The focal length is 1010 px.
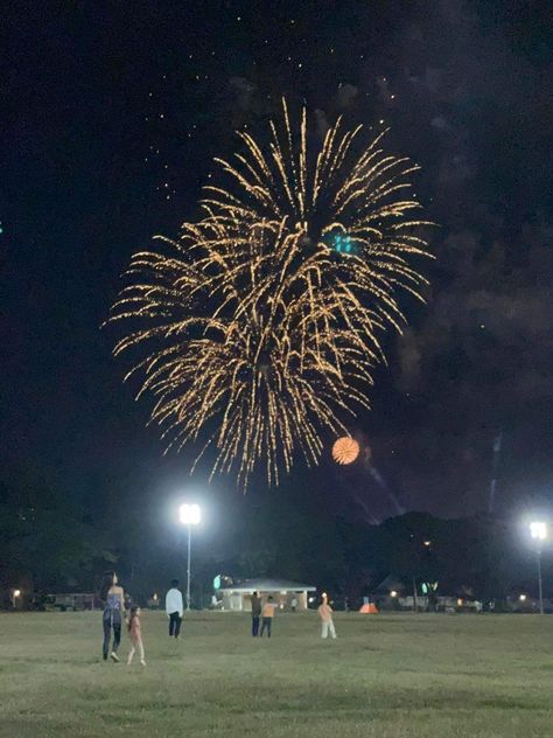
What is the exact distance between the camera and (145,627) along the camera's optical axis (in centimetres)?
3634

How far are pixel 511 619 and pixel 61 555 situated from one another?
35.8m

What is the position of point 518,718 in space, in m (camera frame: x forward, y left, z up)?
(12.46, -2.98, -4.29)

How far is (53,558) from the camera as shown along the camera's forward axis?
240 feet

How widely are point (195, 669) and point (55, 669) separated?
266 centimetres

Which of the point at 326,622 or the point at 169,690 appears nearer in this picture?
the point at 169,690

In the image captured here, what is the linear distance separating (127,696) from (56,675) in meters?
3.70

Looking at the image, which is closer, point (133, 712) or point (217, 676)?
point (133, 712)

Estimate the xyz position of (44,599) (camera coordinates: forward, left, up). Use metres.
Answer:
(78.44, 17.91, -17.82)

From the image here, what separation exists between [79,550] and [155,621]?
3511cm

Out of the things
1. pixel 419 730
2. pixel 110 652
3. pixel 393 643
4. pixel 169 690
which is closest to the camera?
pixel 419 730

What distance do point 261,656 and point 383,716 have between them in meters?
10.2

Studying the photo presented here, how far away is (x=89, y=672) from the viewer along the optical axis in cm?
1878

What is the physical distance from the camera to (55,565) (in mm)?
73562

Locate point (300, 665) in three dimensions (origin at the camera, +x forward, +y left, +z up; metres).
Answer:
(20.22, -0.48, -5.90)

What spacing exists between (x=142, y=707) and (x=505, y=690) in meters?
5.77

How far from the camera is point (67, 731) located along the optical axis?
1157 centimetres

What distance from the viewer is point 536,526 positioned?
7038 centimetres

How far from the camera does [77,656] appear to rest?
2256 centimetres

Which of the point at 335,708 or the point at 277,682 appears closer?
the point at 335,708

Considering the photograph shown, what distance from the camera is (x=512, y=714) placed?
1292 centimetres

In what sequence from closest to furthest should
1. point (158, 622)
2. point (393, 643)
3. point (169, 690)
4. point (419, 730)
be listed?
point (419, 730)
point (169, 690)
point (393, 643)
point (158, 622)

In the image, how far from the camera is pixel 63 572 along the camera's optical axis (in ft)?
254
